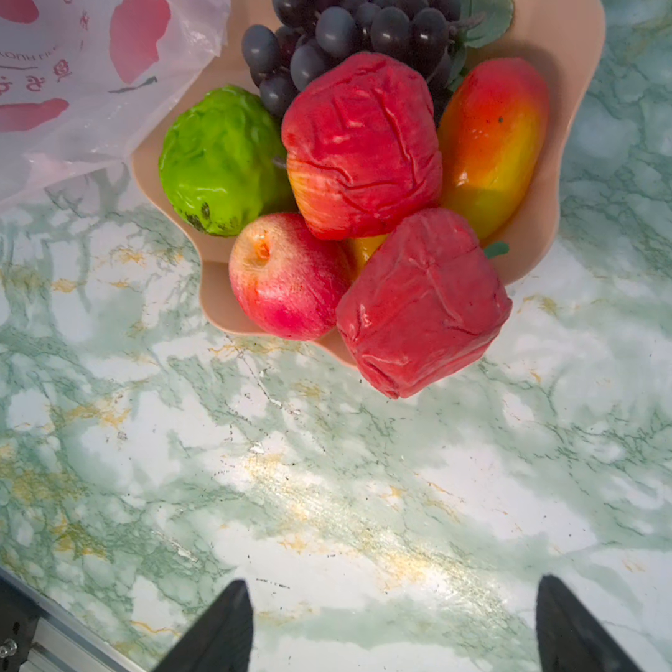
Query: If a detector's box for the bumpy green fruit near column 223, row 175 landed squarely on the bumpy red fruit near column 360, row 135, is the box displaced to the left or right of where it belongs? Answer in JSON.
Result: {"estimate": "right"}
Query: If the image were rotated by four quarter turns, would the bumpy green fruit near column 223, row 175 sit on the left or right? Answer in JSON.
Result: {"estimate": "left"}
